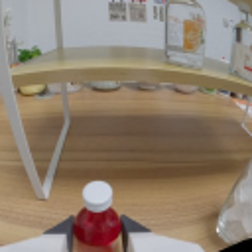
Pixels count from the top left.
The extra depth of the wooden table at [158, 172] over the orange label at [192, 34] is 130 millimeters.
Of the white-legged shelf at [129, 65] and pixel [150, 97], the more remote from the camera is pixel [150, 97].
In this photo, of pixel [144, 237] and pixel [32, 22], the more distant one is pixel [32, 22].
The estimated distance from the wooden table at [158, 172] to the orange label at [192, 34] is 193 millimeters.
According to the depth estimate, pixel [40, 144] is 282 millimeters from the camera.
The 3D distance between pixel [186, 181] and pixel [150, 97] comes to 328 millimeters.
